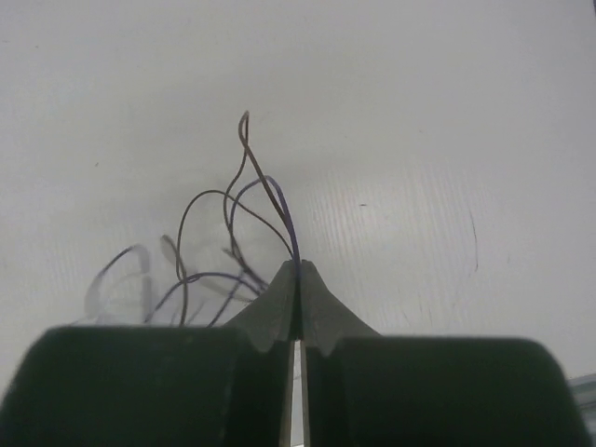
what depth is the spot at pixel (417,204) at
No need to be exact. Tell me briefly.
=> Maybe 29 centimetres.
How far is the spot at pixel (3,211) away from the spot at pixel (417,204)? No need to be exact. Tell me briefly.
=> About 33 centimetres, straight-line.
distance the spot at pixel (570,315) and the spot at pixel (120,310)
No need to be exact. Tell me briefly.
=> About 37 centimetres, straight-line.
